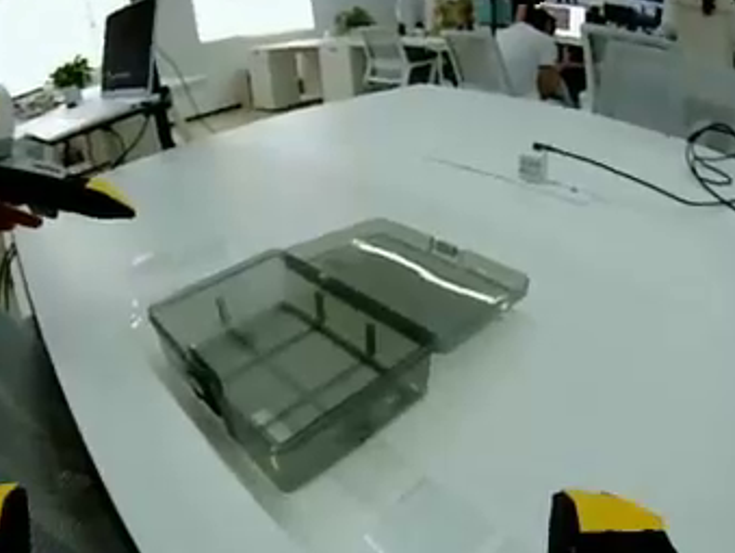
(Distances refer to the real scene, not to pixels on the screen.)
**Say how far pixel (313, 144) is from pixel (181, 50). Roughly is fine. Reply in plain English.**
Straight-line distance, pixel (313, 144) to pixel (181, 50): 477 cm.

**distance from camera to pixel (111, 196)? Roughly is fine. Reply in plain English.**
The estimated depth of pixel (111, 196) from the camera is 31 cm.

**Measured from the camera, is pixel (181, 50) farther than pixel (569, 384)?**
yep

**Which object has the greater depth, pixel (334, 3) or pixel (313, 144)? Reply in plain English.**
In this photo, of pixel (334, 3) and pixel (313, 144), the more distant one is pixel (334, 3).

